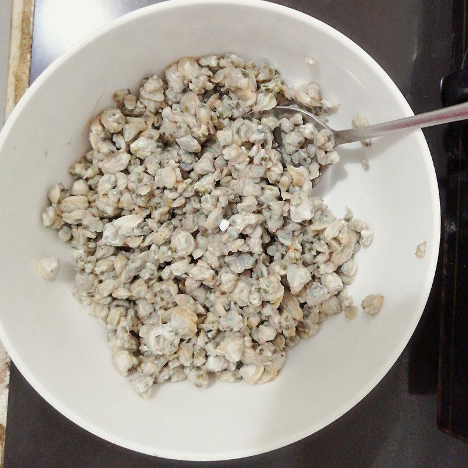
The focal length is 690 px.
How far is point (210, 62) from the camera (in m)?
0.349
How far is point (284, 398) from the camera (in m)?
0.352
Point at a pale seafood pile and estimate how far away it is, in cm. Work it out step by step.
Location: (206, 224)
Edges: (201, 58), (208, 381)
Span in pixels = sqrt((208 - 201)^2 + (381 - 58)^2) = 323 px
Physical span ≈ 16.5 cm
Distance = focal length * physical span / span in pixels = 690 * 16.5 / 323 = 35.2 cm
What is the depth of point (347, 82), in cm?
34.5
